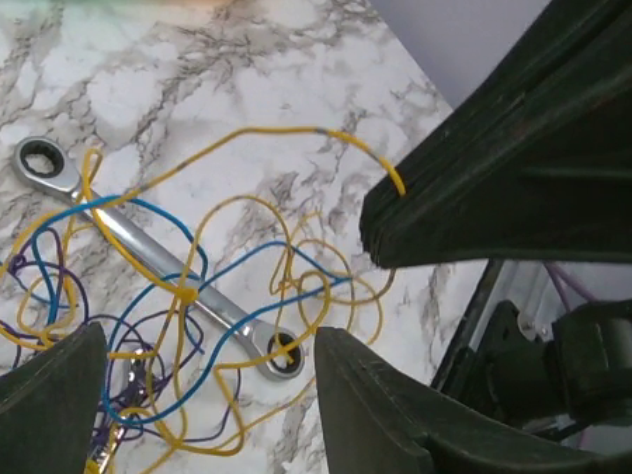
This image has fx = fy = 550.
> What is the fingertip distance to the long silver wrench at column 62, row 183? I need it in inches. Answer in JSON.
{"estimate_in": 8.7}
